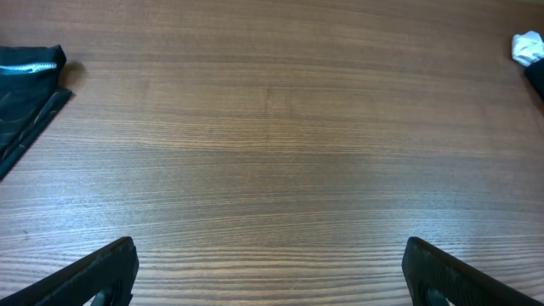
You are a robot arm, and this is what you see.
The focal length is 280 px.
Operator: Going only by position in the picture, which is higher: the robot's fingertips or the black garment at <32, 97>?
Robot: The black garment at <32, 97>
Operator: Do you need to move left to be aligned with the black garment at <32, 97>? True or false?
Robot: True
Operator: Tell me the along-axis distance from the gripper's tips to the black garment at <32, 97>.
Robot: Approximately 24.0 centimetres
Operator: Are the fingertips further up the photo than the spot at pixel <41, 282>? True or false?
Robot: True
